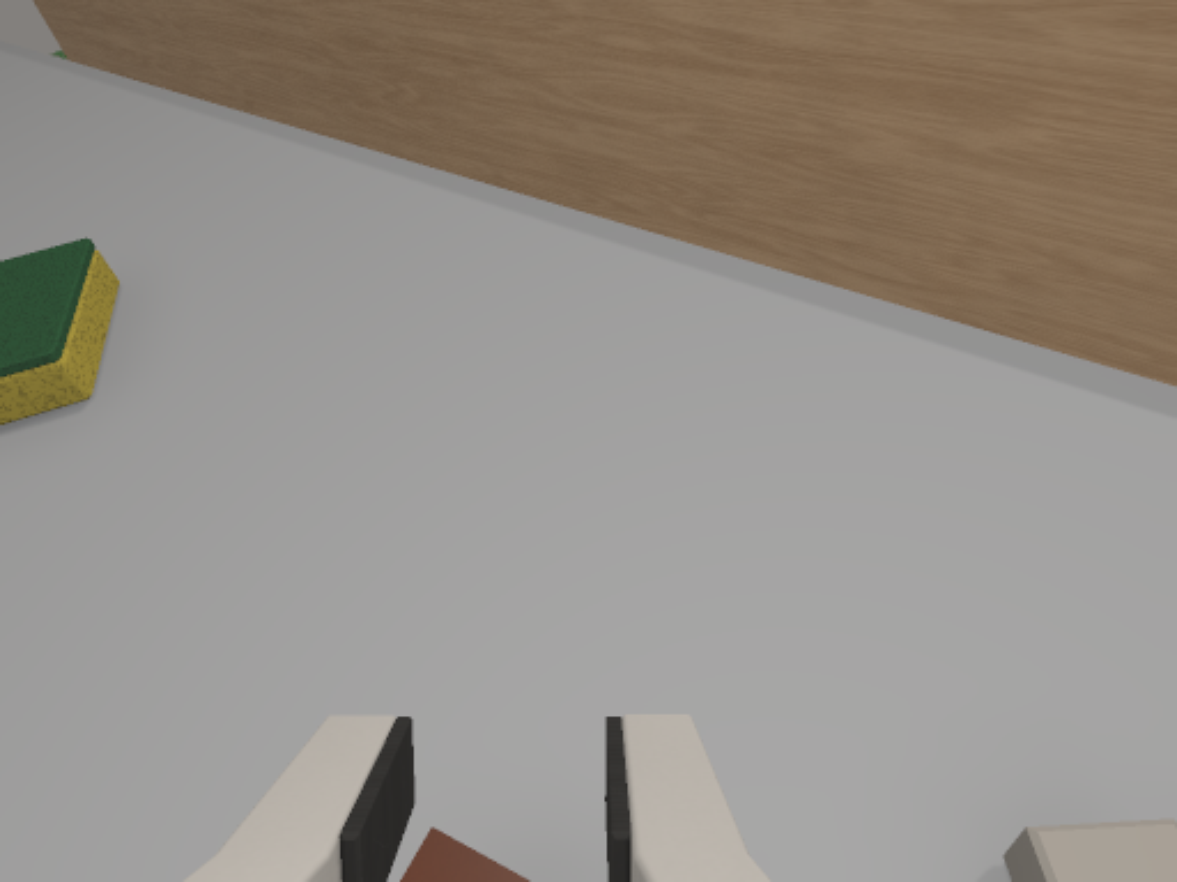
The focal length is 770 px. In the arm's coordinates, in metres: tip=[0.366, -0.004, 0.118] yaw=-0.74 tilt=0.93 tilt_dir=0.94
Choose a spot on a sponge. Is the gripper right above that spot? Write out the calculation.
Sponge: pixel (51, 327)
Going straight down, the gripper lands: below the image
Gap right in the image ≈ -0.247 m
Gap up in the image ≈ 0.241 m
Image right, in the arm's axes = (cos(yaw), sin(yaw)) = (cos(-0.74), sin(-0.74)) = (0.738, -0.674)
Image up, in the arm's axes = (-sin(yaw), cos(yaw)) = (0.674, 0.738)
Move = gap right * image right + gap up * image up = -0.247 * (0.738, -0.674) + 0.241 * (0.674, 0.738) = (-0.020, 0.344) m
Goal = tip + move = (0.366, -0.004) + (-0.020, 0.344) = (0.346, 0.340) m
Distance to move = sqrt((-0.020)^2 + 0.344^2) = 0.345 m
Lined up (within 0.02 m)? 0.345 >= 0.02, so no
